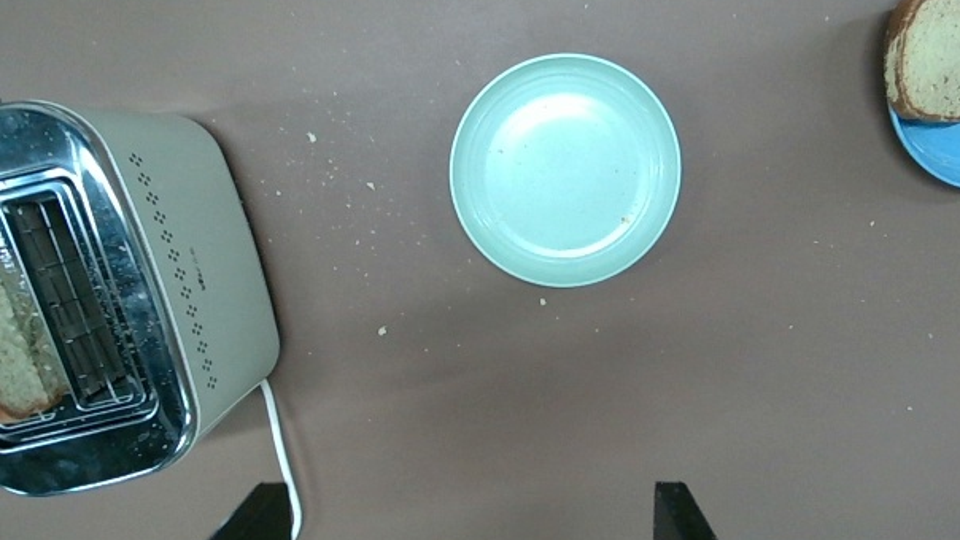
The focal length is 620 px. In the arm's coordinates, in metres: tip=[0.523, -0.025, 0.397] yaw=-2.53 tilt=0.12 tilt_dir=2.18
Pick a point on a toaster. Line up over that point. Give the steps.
Toaster: pixel (177, 270)
Spot straight below the gripper: (501, 240)
Offset right in the picture: about -0.214 m
Offset up in the picture: about 0.008 m (as if seen from straight overhead; perspective puts the point's pixel below the landing spot)
Picture right, in the arm's axes = (cos(yaw), sin(yaw)) = (cos(-2.53), sin(-2.53)) = (-0.819, -0.574)
Picture up, in the arm's axes = (-sin(yaw), cos(yaw)) = (0.574, -0.819)
Move = offset right * picture right + offset up * picture up = -0.214 * (-0.819, -0.574) + 0.008 * (0.574, -0.819) = (0.180, 0.116) m
New position = tip + move = (0.523, -0.025) + (0.180, 0.116) = (0.703, 0.091) m
Length of the move = sqrt(0.180^2 + 0.116^2) = 0.214 m
Lined up before the move (within 0.02 m)? 0.214 >= 0.02, so no
